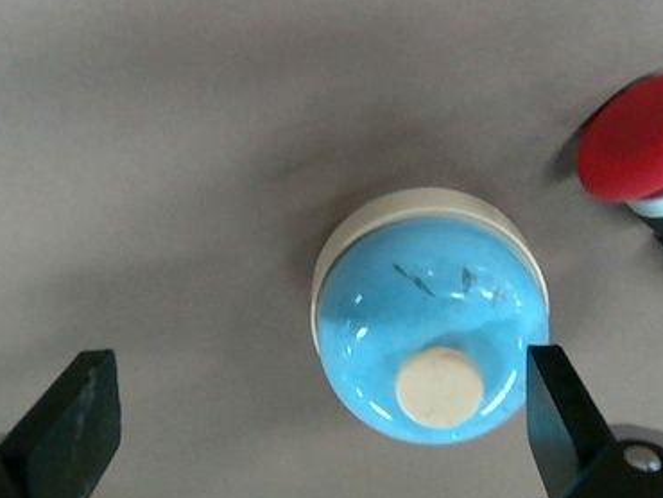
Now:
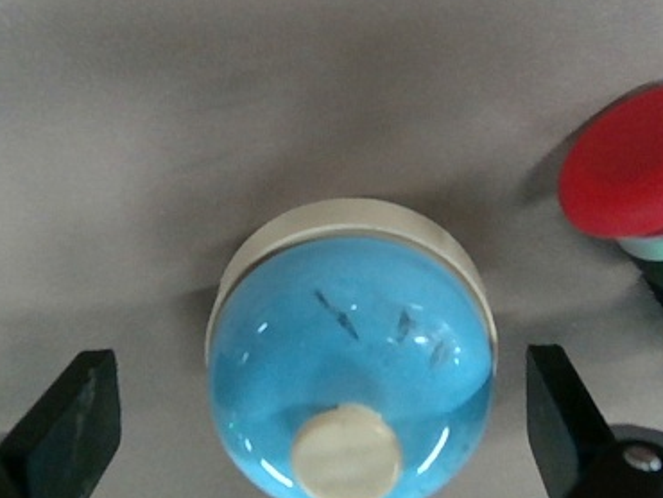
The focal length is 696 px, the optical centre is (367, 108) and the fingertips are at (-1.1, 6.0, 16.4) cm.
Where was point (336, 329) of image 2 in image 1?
[415, 290]
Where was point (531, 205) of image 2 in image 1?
[557, 182]
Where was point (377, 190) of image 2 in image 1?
[432, 179]
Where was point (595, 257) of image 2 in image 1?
[613, 221]
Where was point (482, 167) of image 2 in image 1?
[514, 155]
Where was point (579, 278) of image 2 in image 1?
[603, 239]
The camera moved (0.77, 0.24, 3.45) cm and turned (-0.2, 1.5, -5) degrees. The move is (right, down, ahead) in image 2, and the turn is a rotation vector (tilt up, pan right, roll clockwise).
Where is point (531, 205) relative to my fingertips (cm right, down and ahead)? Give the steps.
Same point in image 1: (557, 182)
Lens distortion: small, but the parallax is too slight for a reliable depth
Estimated depth: about 14.9 cm
Right of the camera = (x - centre x) * depth / focal length = (531 - 367) * 14.9 / 696 = 3.5 cm
Down from the camera = (y - centre y) * depth / focal length = (205 - 108) * 14.9 / 696 = 2.1 cm
Offset = (right, down, depth) - fingertips = (3.5, 2.1, 14.9) - (-1.1, 6.0, 16.4) = (4.6, -3.9, -1.5) cm
Between the fingers? no
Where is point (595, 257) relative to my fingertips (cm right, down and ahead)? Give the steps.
Same point in image 1: (613, 221)
Lens distortion: small
With the camera's turn undone = (613, 221) rotated by (0.2, -1.5, 5) degrees = (582, 238)
Disparity in y = 238 - 257 = -19 px
Pixels from centre = 238 - 108 = 130 px
Depth = (focal length * move down - pixels from centre * move ahead) / disparity = (696 * 0.24 - 130 * 3.45) / (-19) = (167.04 - 448.5) / (-19) = -281.46 / (-19) = 14.8 cm
Right of the camera = (x - centre x) * depth / focal length = (595 - 367) * 14.8 / 696 = 4.8 cm
Down from the camera = (y - centre y) * depth / focal length = (257 - 108) * 14.8 / 696 = 3.2 cm
Offset = (right, down, depth) - fingertips = (4.8, 3.2, 14.8) - (-1.1, 6.0, 16.4) = (5.9, -2.8, -1.6) cm
Between the fingers? no
